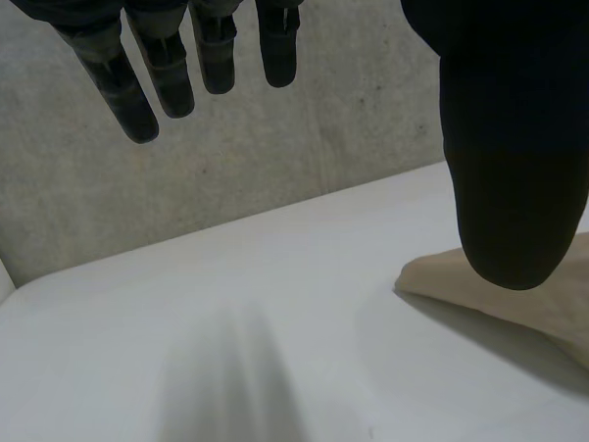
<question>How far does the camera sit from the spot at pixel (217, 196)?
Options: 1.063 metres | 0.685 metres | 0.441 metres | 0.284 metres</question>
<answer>0.685 metres</answer>
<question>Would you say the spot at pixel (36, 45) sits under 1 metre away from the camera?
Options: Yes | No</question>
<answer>Yes</answer>
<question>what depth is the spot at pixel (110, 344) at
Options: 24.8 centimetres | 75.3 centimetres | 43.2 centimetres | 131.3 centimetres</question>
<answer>43.2 centimetres</answer>
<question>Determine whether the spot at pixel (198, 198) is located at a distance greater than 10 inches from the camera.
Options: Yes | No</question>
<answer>Yes</answer>
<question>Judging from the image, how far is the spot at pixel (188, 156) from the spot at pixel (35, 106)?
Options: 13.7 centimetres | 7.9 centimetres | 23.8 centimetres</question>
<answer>23.8 centimetres</answer>
